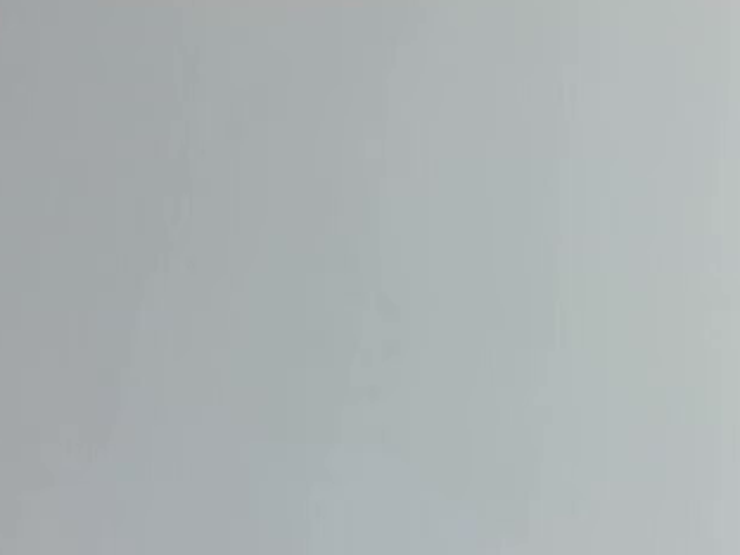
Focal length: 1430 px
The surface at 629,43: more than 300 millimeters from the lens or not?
yes
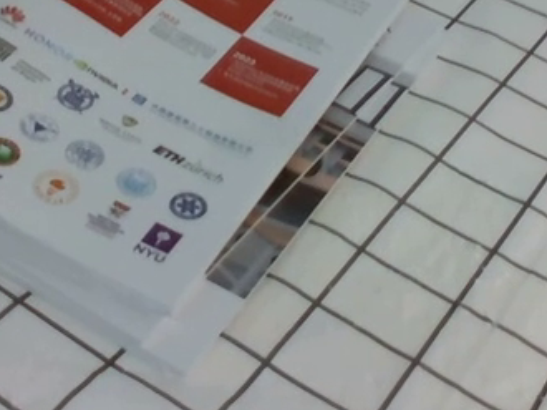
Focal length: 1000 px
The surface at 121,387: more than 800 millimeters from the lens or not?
no
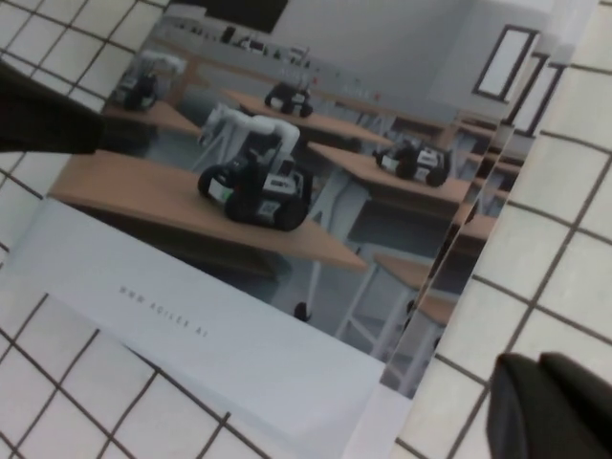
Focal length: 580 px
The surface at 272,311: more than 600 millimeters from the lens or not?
no
